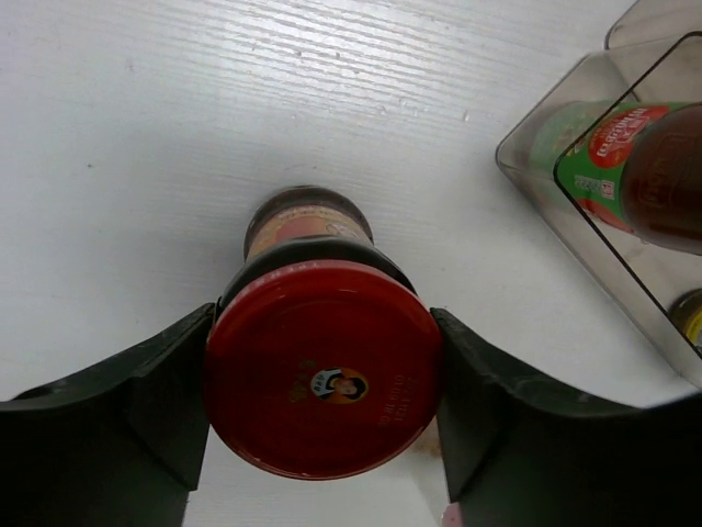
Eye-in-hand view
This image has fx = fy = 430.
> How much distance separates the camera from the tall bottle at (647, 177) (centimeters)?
14.7 cm
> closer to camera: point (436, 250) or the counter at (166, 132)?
The counter at (166, 132)
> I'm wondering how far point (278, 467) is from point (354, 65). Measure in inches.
7.1 in
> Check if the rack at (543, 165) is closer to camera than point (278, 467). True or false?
False
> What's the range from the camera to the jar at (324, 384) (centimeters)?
11.0 cm
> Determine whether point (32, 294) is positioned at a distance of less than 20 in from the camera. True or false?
True
